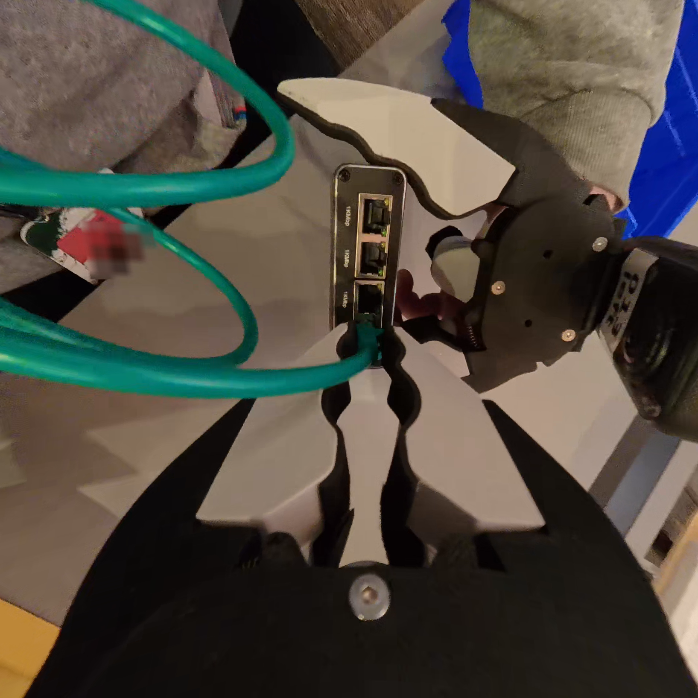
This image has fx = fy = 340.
closer to camera: the point at (334, 73) or the point at (470, 539)?

point at (470, 539)

dist the point at (470, 539) to the point at (146, 422)? Report lengths in centimeters.

30.4

The point at (655, 146) is how far from the camera? Report lengths in centimeters.

42.0

Looking at this photo, what's the depth of the point at (304, 470)? Report lengths in centimeters.

7.2

Tell me how far into the scene the point at (30, 162) sits, measured from the camera. Report lengths in centimeters.

18.8

What depth does the camera see the point at (146, 422) at? Report lengths in centimeters.

29.6

Depth estimate for the point at (467, 142), please. Report lengths in centimeters.

13.4

